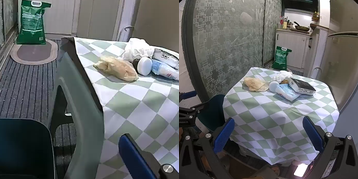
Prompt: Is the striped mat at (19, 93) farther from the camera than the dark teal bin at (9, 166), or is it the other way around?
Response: striped mat

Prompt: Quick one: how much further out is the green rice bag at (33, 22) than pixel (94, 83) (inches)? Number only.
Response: 41.6

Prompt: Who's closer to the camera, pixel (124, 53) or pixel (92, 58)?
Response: pixel (92, 58)

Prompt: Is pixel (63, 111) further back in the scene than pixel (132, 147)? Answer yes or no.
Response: yes

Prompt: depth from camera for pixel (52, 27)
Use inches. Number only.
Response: 56.4

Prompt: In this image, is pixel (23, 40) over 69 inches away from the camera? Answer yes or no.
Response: no

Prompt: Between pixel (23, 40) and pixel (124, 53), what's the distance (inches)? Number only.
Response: 48.9

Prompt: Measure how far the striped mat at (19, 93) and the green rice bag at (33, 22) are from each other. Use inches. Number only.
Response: 30.4

